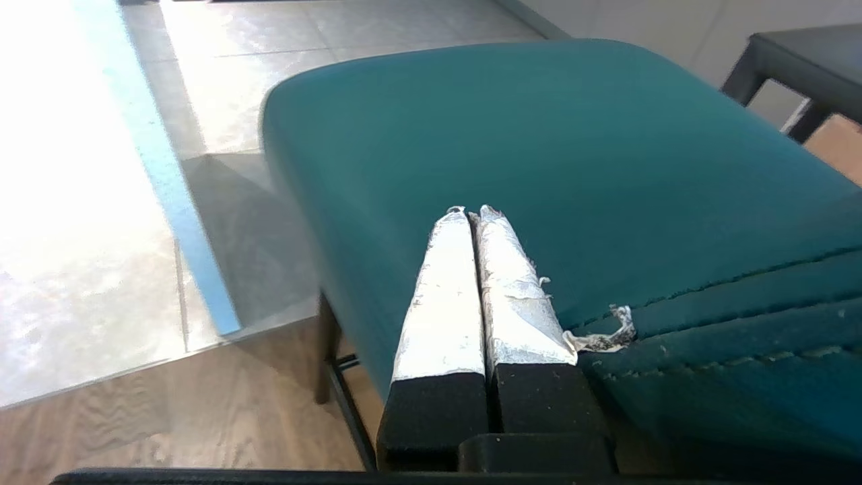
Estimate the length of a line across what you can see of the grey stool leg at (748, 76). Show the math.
True span ≈ 5.3 cm
Opposite edges: (734, 67), (761, 85)
Span in the image = sqrt((761 - 734)^2 + (85 - 67)^2) = 32 px
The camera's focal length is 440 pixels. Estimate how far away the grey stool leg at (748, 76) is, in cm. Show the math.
Depth = focal length * true span / span in the image = 440 * 5.3 / 32 = 72.9 cm
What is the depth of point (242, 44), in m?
1.707
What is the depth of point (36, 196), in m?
1.049
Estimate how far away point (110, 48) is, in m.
0.445
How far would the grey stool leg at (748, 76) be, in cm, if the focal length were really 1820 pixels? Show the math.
Depth = focal length * true span / span in the image = 1820 * 5.3 / 32 = 301.4 cm
